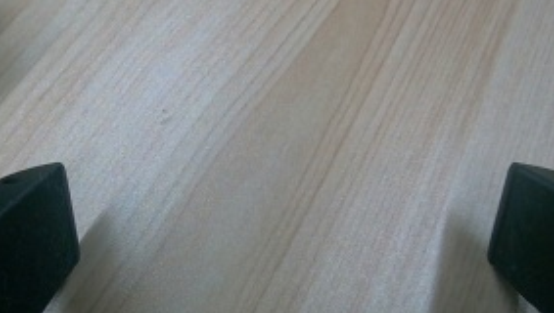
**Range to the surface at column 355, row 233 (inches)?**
3.8 inches.

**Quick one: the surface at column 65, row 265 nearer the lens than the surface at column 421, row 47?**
Yes.

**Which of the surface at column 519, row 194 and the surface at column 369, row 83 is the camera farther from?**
The surface at column 369, row 83.

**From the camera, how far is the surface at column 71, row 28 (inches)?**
4.7 inches.

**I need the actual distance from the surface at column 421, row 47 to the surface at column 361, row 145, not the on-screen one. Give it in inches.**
1.4 inches.

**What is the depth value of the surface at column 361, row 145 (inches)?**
4.2 inches.

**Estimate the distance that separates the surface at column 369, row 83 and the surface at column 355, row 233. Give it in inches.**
1.7 inches.

